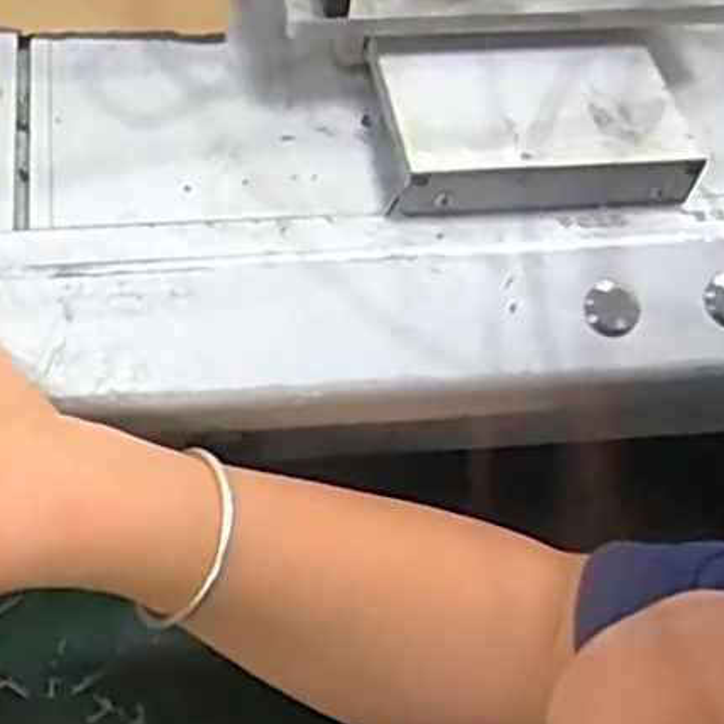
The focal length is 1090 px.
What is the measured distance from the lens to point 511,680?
40.5 centimetres

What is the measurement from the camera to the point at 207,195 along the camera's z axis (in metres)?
0.43

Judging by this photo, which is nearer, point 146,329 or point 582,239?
point 146,329

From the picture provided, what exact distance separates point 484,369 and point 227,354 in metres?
0.10

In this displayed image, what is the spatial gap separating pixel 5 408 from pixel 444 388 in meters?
0.17

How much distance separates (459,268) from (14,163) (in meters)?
0.18

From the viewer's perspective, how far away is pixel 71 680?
45.9cm

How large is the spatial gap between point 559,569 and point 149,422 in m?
0.16

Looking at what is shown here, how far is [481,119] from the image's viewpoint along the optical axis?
44.6 centimetres

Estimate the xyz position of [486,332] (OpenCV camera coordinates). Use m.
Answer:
(0.047, -0.012, 0.435)

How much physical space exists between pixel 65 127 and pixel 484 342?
194 millimetres

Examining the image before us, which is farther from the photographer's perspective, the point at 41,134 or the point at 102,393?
the point at 41,134

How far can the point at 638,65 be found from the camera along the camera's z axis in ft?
1.57

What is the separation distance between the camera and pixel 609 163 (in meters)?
0.44

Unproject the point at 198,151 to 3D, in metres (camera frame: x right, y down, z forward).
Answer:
(-0.067, -0.087, 0.444)

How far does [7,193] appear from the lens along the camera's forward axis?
42.3cm

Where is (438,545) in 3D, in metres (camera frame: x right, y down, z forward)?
(0.027, 0.067, 0.415)

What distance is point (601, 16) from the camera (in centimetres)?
47.4

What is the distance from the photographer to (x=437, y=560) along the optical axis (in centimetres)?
41.1

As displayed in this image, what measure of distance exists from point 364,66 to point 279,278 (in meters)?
0.12

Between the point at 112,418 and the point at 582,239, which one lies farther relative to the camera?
the point at 582,239
